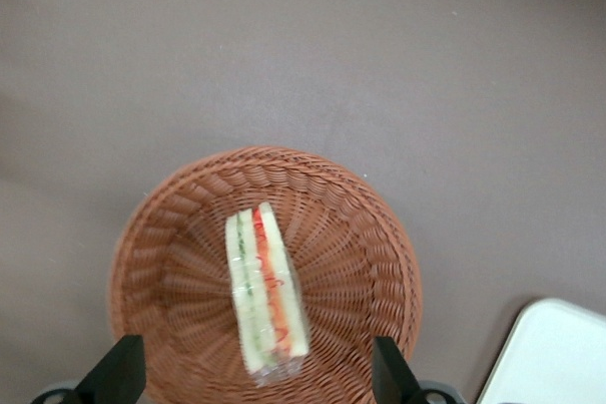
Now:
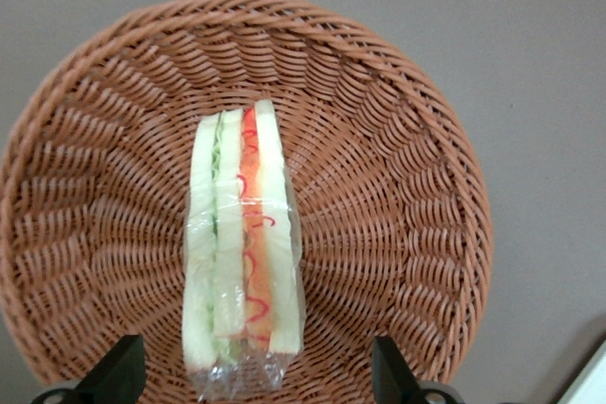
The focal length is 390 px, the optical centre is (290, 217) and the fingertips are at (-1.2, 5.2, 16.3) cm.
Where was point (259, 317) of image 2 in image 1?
[283, 338]
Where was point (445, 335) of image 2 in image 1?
[401, 330]
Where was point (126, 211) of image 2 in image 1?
[184, 281]
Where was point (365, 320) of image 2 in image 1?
[352, 328]
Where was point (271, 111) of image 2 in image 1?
[270, 210]
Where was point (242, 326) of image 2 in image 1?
[275, 345]
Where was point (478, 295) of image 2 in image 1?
[416, 303]
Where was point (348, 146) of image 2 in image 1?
[321, 218]
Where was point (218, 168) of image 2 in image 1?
[245, 253]
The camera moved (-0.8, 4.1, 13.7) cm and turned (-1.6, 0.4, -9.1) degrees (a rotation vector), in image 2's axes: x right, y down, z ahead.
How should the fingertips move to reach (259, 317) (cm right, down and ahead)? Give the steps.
Same point in image 1: (283, 338)
Lens distortion: small
With the camera's turn undone = (283, 338) rotated by (1.6, -0.4, 9.1) degrees = (262, 323)
Parallax in y = 323 − 317 = 6 px, too small to triangulate
Depth ≈ 16.2 cm
Right of the camera = (x − centre x) × depth ÷ focal length = (259 − 290) × 16.2 ÷ 390 = -1.3 cm
Down from the camera = (y − centre y) × depth ÷ focal length = (317 − 217) × 16.2 ÷ 390 = 4.2 cm
From the fingertips = (right, down, depth) − fingertips = (-1.3, 4.2, 16.2) − (-1.2, 5.2, 16.3) = (-0.1, -1.0, -0.1) cm
Between the fingers? maybe
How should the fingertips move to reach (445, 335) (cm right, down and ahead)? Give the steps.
Same point in image 1: (401, 330)
Lens distortion: small
With the camera's turn undone = (401, 330) rotated by (1.6, -0.4, 9.1) degrees = (379, 334)
Parallax in x = 379 − 445 = -66 px
Pixels from centre = 379 − 290 = 89 px
Depth = (focal length × move right − pixels from centre × move ahead) ÷ parallax = (390 × (-0.8) − 89 × 13.7) ÷ (-66) = (-312 − 1219.3) ÷ (-66) = -1531.3 ÷ (-66) = 23.2 cm
Right of the camera = (x − centre x) × depth ÷ focal length = (445 − 290) × 23.2 ÷ 390 = 9.2 cm
Down from the camera = (y − centre y) × depth ÷ focal length = (335 − 217) × 23.2 ÷ 390 = 7.0 cm
From the fingertips = (right, down, depth) − fingertips = (9.2, 7.0, 23.2) − (-1.2, 5.2, 16.3) = (10.4, 1.8, 6.9) cm
Between the fingers? no
